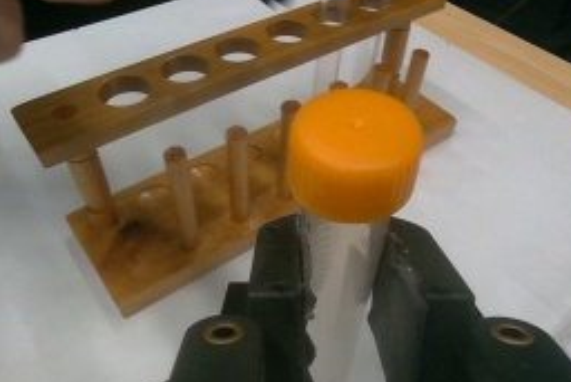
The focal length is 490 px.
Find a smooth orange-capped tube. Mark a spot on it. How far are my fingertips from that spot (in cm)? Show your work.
Where the fingertips would meet: at (329, 259), depth ≈ 11.2 cm
Smooth orange-capped tube: at (355, 132), depth ≈ 6.0 cm
Ahead = object depth - fingertip depth = 6.0 - 11.2 = -5.2 cm
Right of the fingertips ≈ -0.1 cm
Down from the fingertips ≈ -1.9 cm
Straight-line distance = √(ahead² + right² + down²) = √((-5.2)² + (-0.1)² + (-1.9)²) = 5.5 cm
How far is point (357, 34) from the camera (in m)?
0.26
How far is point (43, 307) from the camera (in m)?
0.24
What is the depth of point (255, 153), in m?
0.29
